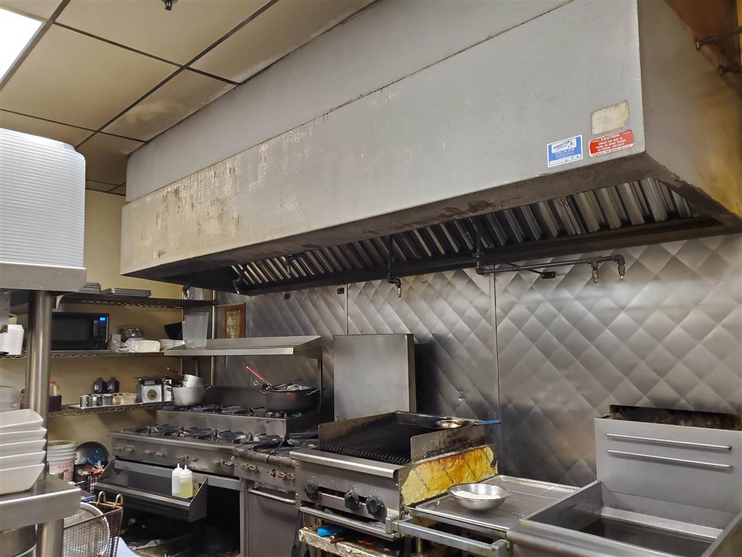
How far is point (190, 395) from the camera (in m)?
3.81
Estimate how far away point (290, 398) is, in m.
3.43
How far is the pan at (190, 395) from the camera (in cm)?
388.0
